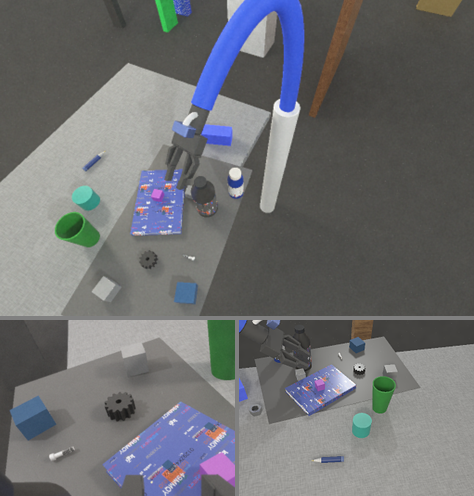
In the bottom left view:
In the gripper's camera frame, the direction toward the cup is up.
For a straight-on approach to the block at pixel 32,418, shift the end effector 6.5 inches to the left and 1.2 inches up.
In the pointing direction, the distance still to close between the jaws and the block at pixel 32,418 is 6.7 inches.
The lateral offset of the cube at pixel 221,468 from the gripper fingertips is 2.0 inches to the right.
